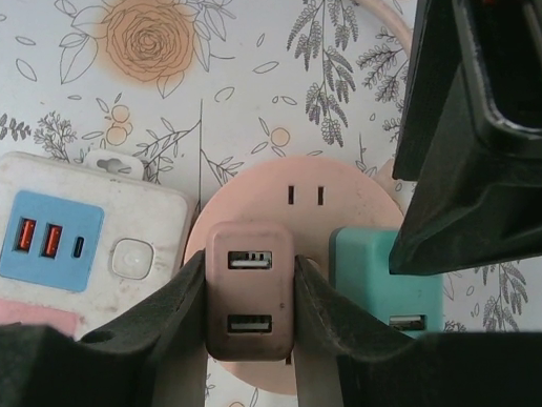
Q: How far into the scene is the round pink socket near column 303, row 203, counting from the camera? In metres, please.
A: 0.172 m
Q: In terms of depth, which comes first from the camera: pixel column 365, row 242 or the white power strip near column 155, row 227?
A: Pixel column 365, row 242
Q: Need the closer of the brown USB plug near column 250, row 306 and pixel column 89, row 186 to the camera.
A: The brown USB plug near column 250, row 306
Q: What's the camera depth reading for pixel column 371, row 92? In metres, please.
A: 0.212 m
Q: what's the real distance the brown USB plug near column 250, row 306 to the white power strip near column 155, row 227
In metres, please.
A: 0.063 m
Q: the depth at pixel column 44, row 182? In metres, please.
A: 0.156 m
